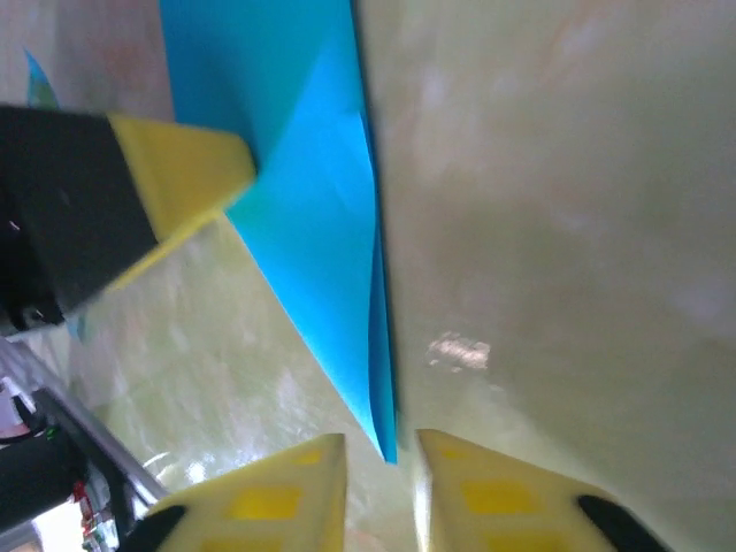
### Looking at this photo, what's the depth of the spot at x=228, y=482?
0.071 metres

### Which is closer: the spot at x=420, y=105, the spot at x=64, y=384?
The spot at x=420, y=105

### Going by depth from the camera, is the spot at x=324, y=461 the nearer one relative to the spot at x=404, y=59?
Yes

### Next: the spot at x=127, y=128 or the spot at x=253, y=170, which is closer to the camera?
The spot at x=127, y=128

